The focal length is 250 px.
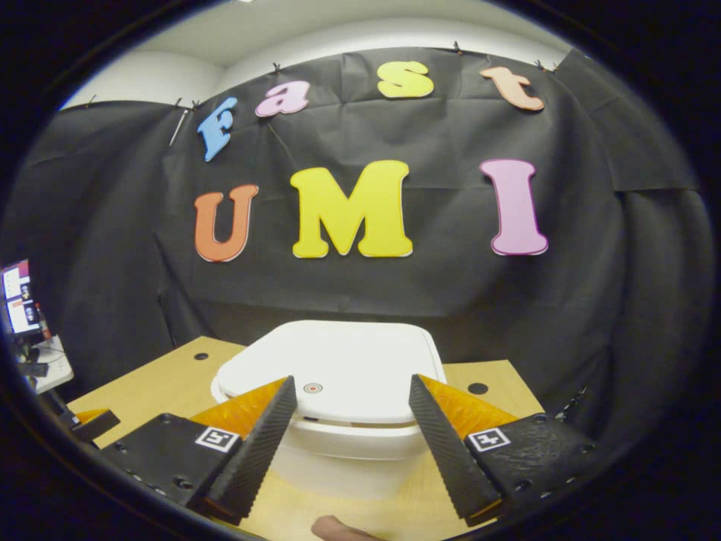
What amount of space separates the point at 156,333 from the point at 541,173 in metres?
1.608

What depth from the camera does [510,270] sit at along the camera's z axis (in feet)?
1.782

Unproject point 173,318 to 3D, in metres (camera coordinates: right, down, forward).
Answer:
(-0.853, 0.237, 0.819)

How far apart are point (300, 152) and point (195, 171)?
1.717ft

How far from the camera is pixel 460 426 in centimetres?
7.7

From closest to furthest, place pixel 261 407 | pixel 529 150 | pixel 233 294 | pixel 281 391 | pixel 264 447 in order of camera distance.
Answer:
pixel 264 447
pixel 261 407
pixel 281 391
pixel 529 150
pixel 233 294

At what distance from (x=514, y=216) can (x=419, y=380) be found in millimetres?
578

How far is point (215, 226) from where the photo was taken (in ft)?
2.465

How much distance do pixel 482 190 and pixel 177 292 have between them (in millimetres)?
1199

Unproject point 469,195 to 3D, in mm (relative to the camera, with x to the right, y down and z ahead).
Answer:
(291, -228, 561)

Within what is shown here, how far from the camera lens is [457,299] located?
0.599 metres

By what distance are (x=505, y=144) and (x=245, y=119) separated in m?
0.948

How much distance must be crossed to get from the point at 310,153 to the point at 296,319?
600 millimetres

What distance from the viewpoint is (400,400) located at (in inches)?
5.73

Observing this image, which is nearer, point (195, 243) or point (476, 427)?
point (476, 427)

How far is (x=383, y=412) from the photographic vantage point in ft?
0.435

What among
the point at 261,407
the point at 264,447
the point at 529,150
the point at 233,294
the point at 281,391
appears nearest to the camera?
the point at 264,447

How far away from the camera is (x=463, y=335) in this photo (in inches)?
24.21

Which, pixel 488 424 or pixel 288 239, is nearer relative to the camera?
pixel 488 424

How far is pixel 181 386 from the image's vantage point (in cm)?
46.1

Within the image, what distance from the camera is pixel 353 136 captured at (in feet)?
2.063

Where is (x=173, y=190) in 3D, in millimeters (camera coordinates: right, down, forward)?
(-824, -415, 756)

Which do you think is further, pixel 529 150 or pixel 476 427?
pixel 529 150
